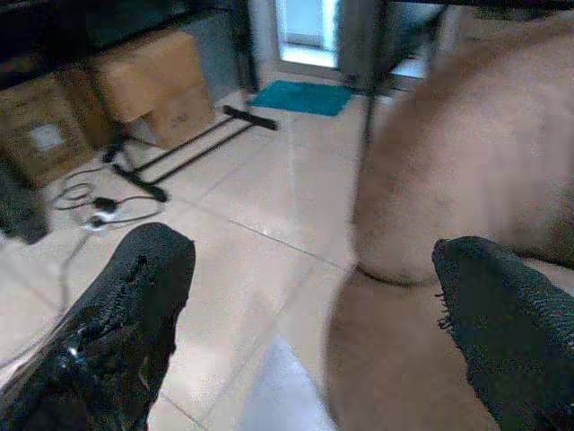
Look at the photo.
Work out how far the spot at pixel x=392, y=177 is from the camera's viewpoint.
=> 47.5 centimetres
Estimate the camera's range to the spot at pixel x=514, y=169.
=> 49.5 centimetres
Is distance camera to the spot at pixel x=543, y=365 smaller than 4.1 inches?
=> yes
